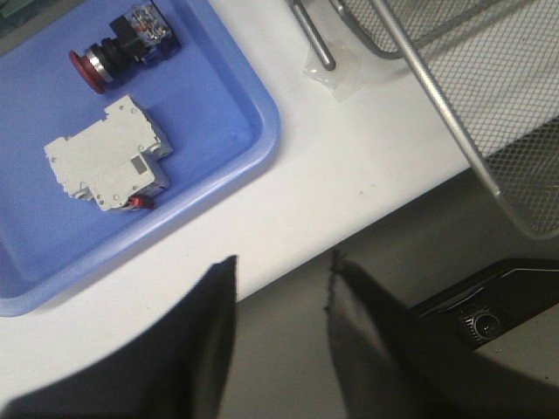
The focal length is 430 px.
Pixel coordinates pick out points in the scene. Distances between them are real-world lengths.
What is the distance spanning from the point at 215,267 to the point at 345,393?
4.5cm

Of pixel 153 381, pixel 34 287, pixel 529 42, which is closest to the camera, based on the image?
pixel 153 381

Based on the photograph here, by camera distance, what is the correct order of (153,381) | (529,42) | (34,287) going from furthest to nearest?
1. (529,42)
2. (34,287)
3. (153,381)

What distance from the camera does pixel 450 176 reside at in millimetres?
329

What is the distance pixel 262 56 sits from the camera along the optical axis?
348 millimetres

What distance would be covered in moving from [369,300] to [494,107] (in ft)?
0.968

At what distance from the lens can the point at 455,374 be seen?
6.5cm

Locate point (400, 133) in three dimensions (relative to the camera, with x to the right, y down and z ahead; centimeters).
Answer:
(9.4, -4.4, 33.5)

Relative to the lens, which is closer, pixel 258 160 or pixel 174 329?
pixel 174 329

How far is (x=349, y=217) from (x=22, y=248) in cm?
25.5

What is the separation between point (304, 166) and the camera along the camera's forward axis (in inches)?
13.22

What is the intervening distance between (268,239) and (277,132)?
0.272ft

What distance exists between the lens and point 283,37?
13.76 inches

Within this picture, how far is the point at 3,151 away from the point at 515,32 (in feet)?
1.368

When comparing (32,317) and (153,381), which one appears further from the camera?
(32,317)

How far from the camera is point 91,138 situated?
30.5 centimetres

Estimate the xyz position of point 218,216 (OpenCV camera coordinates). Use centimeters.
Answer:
(-4.8, 2.0, 33.3)

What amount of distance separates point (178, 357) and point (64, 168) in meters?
0.272

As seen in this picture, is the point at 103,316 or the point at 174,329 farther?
the point at 103,316

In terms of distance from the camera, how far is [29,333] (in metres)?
0.331

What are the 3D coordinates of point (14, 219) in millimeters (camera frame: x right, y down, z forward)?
(-208, 23, 337)

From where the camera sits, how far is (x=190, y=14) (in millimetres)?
330

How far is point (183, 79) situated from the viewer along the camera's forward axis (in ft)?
1.134
